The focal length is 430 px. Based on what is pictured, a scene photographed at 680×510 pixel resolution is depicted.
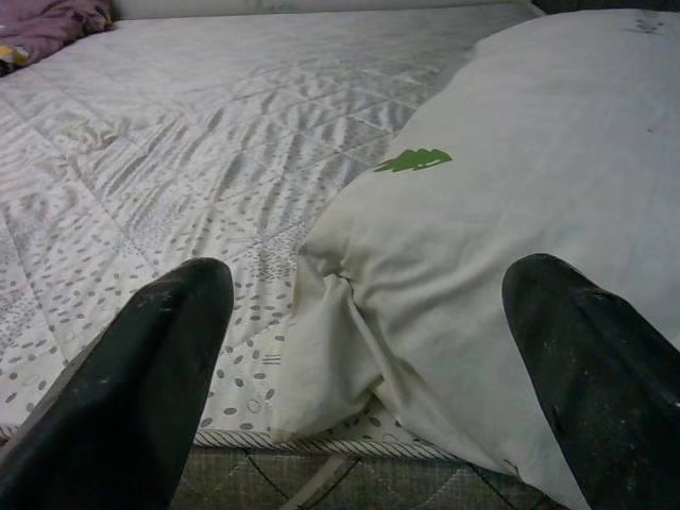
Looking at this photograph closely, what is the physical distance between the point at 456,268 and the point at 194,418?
0.609ft

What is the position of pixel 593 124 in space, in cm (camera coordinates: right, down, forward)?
(15.5, -8.0, 26.5)

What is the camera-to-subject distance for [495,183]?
9.93 inches

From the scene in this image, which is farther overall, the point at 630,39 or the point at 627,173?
the point at 630,39

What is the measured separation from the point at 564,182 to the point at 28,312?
0.433 metres

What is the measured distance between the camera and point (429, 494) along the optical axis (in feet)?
0.896

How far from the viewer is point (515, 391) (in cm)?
22.4

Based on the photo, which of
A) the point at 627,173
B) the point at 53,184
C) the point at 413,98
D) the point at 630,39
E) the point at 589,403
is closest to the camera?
the point at 589,403

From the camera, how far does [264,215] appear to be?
18.77 inches

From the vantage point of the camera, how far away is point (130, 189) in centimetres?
53.5

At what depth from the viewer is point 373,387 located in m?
0.287

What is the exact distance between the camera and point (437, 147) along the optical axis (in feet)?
0.962

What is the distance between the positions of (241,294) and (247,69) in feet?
2.155

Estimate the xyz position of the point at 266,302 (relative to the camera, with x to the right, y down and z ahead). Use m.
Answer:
(-0.066, 0.041, 0.374)

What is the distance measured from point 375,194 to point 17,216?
0.461 m

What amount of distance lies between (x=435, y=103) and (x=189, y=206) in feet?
0.961

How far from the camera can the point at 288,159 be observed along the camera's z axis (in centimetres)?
57.3

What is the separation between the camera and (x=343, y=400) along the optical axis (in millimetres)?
275

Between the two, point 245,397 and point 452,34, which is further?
point 452,34

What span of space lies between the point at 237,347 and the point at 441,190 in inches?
7.76

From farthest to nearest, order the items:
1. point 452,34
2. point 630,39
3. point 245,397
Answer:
point 452,34 → point 630,39 → point 245,397

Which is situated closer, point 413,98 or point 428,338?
point 428,338

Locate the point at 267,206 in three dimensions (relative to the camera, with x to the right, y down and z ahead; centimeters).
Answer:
(-8.5, -5.4, 49.0)
